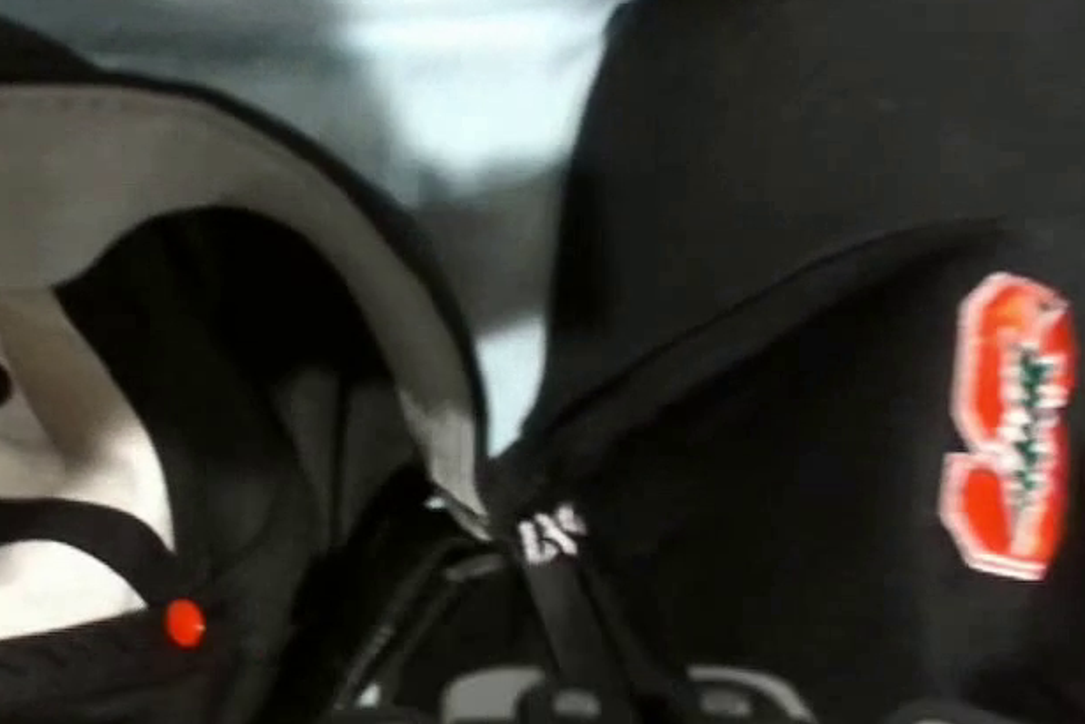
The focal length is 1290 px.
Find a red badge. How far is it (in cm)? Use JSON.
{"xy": [1018, 346], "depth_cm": 23.8}
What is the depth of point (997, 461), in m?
0.233
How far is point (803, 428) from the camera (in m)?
0.236
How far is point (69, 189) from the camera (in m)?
0.205
